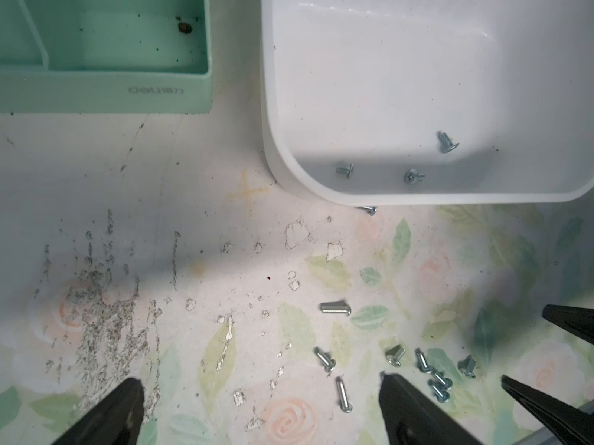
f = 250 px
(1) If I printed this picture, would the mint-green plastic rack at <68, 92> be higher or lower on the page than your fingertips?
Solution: Higher.
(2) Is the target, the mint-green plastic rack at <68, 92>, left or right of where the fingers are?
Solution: Left.
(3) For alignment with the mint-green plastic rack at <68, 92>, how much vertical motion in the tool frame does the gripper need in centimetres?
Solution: 9.2 centimetres up.
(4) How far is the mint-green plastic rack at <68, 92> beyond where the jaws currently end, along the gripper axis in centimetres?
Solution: Around 10.1 centimetres.
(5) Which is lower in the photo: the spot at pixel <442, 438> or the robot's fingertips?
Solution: The spot at pixel <442, 438>.
